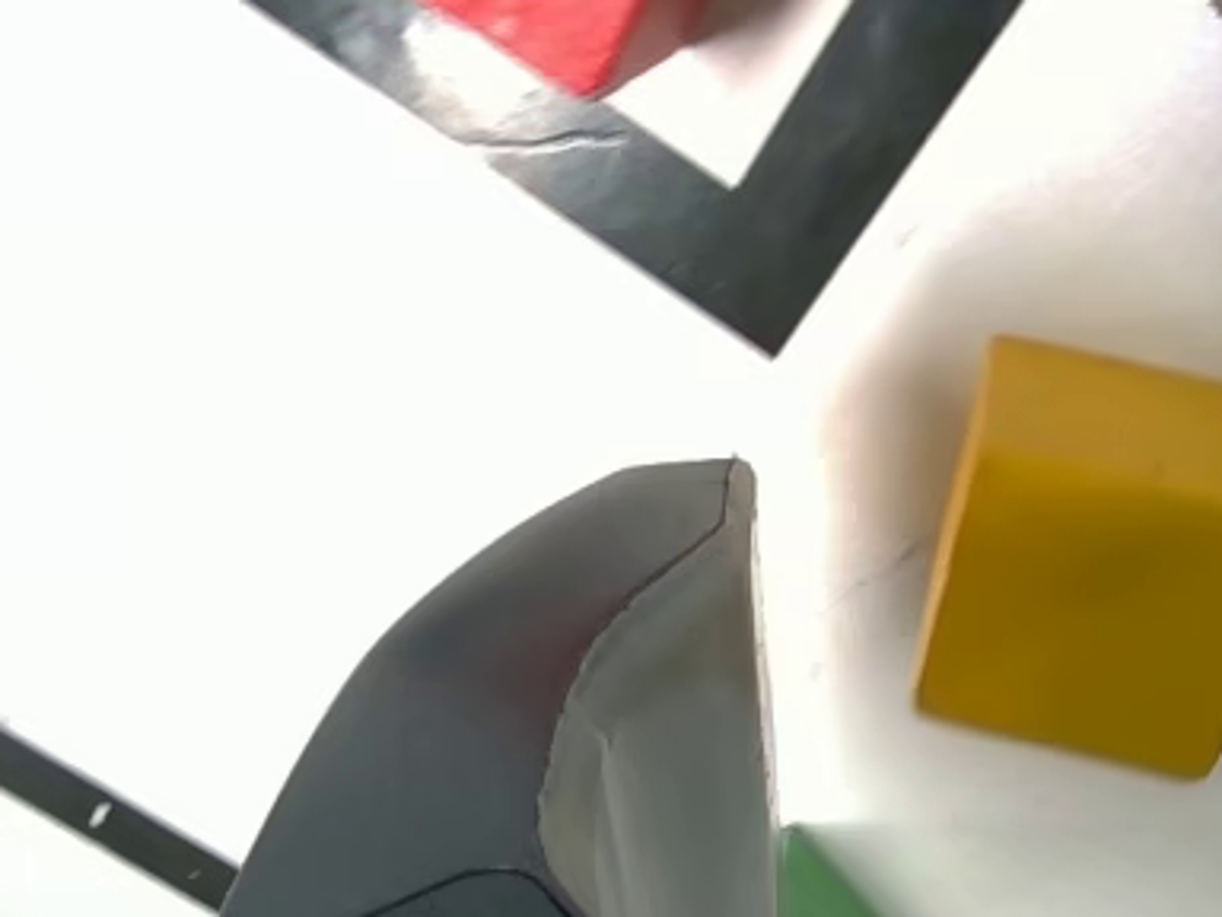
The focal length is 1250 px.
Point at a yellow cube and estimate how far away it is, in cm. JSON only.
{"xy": [1134, 520], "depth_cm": 14.4}
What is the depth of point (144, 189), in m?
0.194
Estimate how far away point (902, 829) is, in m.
0.228
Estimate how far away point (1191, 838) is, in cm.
21.6
